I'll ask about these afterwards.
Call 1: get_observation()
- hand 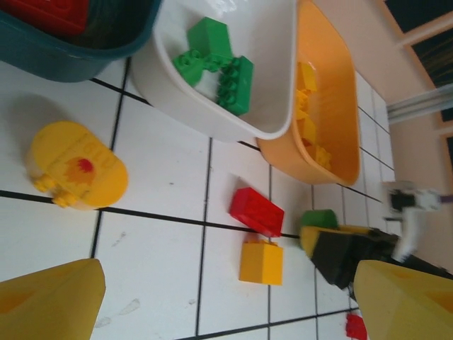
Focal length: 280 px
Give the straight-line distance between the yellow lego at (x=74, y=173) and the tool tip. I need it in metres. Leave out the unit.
0.128
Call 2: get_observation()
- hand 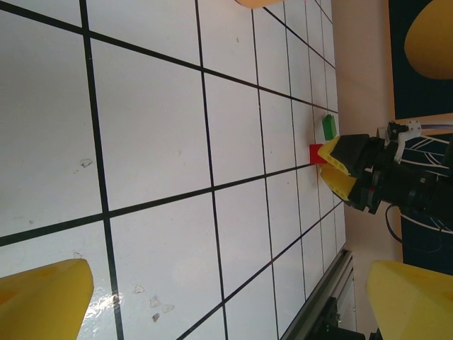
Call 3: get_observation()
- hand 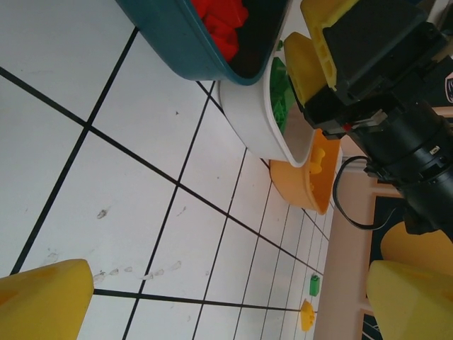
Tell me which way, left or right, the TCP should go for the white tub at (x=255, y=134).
right
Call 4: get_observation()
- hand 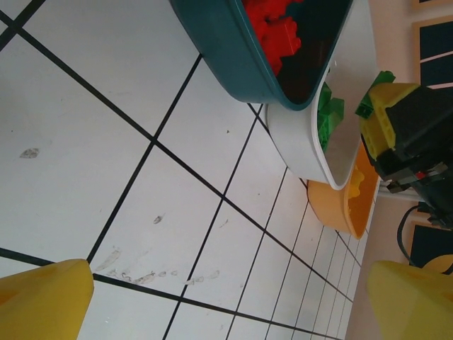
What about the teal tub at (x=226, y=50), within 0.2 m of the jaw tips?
yes
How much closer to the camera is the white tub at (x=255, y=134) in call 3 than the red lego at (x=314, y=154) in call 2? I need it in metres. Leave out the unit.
0.143
